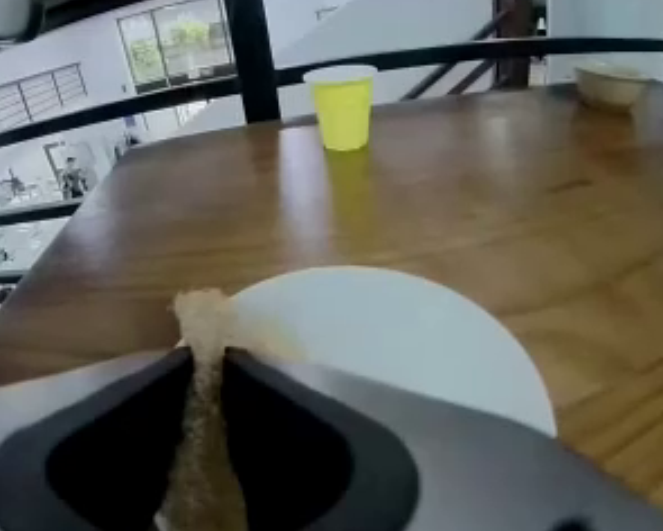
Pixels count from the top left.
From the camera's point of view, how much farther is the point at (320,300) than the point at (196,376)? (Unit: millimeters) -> 66
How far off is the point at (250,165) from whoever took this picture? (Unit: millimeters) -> 332
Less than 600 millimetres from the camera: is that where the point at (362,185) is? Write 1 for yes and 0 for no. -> 1
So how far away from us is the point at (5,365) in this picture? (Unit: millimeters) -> 133
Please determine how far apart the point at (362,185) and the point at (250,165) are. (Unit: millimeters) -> 123
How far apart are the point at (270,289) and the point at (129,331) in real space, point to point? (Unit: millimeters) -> 82
